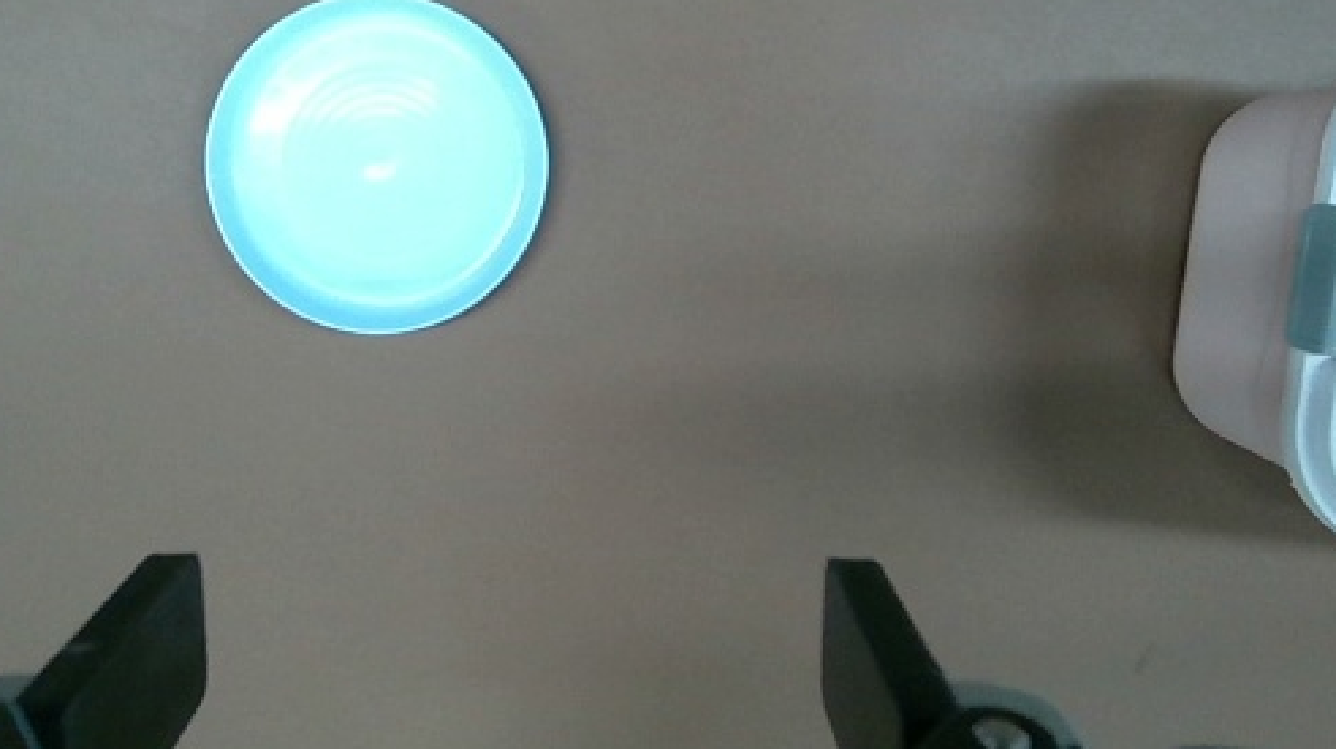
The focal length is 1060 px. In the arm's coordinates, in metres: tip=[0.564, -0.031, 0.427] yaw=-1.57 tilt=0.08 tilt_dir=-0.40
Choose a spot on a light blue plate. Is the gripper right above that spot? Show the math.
Light blue plate: pixel (373, 126)
Where the gripper would land: (540, 318)
Offset right in the image ≈ -0.089 m
Offset up in the image ≈ 0.110 m
Image right, in the arm's axes = (cos(yaw), sin(yaw)) = (cos(-1.57), sin(-1.57)) = (0.001, -1.000)
Image up, in the arm's axes = (-sin(yaw), cos(yaw)) = (1.000, 0.001)
Move = offset right * image right + offset up * image up = -0.089 * (0.001, -1.000) + 0.110 * (1.000, 0.001) = (0.110, 0.089) m
Goal = tip + move = (0.564, -0.031) + (0.110, 0.089) = (0.674, 0.058) m
Length of the move = sqrt(0.110^2 + 0.089^2) = 0.141 m
Lined up (within 0.02 m)? 0.141 >= 0.02, so no
